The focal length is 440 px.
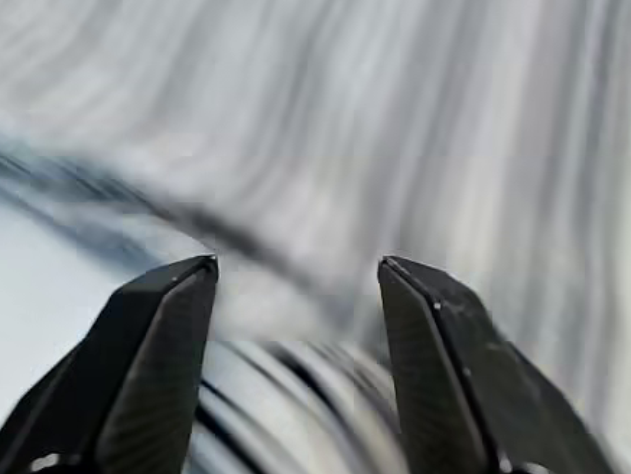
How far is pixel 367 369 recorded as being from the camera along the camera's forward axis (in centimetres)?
9.9

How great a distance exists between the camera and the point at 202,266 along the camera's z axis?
9.1 cm

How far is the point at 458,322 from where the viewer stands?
68 millimetres

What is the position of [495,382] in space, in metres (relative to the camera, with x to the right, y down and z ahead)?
(0.025, 0.020, 0.059)

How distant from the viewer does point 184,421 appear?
3.06 inches

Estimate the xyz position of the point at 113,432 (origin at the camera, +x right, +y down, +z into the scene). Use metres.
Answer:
(-0.026, 0.025, 0.055)

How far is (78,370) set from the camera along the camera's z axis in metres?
0.060

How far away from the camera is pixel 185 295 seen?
79mm

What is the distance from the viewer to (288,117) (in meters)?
0.172

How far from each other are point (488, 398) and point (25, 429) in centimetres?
6.0

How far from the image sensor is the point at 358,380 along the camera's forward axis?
0.095 metres

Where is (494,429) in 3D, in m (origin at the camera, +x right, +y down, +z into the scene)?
(0.022, 0.024, 0.054)

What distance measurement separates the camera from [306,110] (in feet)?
0.569
